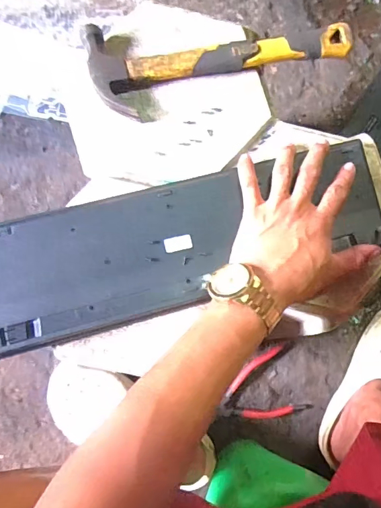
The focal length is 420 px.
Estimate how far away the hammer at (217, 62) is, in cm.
43.3
